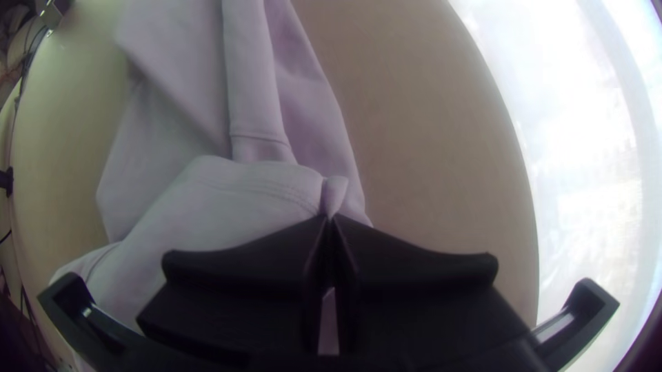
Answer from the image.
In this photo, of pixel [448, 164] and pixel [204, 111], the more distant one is pixel [448, 164].
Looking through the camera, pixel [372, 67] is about 0.183 metres away.
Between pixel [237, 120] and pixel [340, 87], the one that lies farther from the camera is pixel [340, 87].
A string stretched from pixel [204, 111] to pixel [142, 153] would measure 0.062 metres.
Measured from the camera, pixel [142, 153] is 0.129 metres away.
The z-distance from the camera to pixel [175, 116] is 0.133 metres.
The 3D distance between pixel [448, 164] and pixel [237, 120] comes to 0.157 metres.
